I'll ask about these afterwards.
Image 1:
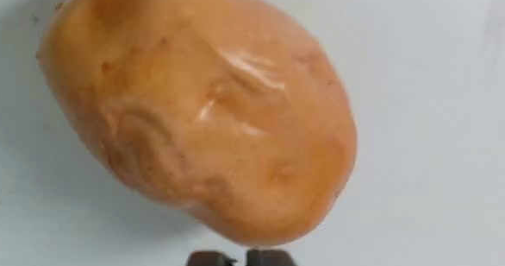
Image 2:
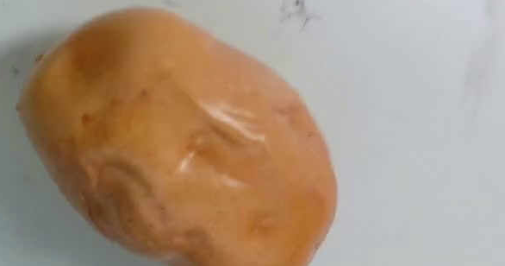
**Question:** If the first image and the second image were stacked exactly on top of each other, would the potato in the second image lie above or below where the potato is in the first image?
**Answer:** below

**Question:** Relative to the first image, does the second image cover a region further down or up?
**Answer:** up

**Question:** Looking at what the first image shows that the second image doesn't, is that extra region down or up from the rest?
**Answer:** down

